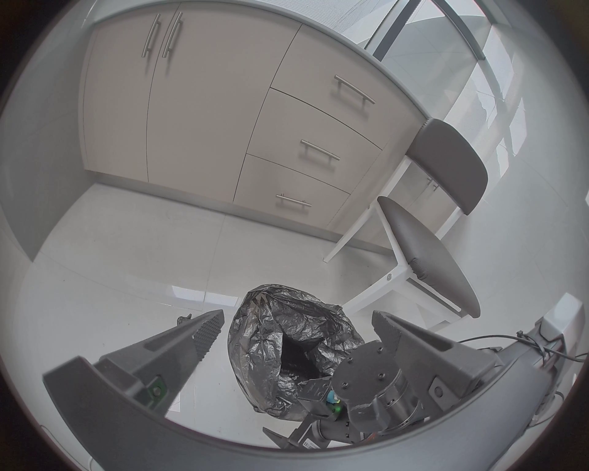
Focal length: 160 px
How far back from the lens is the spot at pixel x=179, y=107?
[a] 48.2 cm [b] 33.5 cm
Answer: b
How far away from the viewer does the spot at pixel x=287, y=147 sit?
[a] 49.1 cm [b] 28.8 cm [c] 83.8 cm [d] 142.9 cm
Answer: a
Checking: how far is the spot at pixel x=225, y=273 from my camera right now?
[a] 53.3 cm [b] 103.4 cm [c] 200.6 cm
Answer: a
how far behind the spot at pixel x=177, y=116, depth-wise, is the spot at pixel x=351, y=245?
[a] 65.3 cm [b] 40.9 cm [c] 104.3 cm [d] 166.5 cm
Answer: a
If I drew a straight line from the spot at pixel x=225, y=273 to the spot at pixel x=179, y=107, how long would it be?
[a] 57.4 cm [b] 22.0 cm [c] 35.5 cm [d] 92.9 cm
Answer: a
